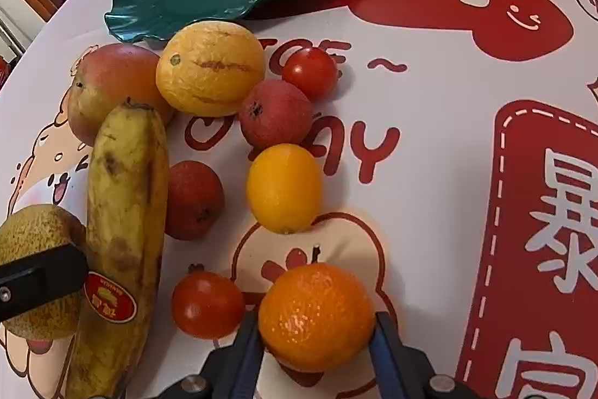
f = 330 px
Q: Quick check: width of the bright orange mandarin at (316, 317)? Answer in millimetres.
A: roughly 36mm
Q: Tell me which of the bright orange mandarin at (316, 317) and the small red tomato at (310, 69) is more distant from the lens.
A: I'd go with the small red tomato.
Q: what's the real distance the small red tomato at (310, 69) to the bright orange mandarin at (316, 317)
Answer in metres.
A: About 0.11m apart.
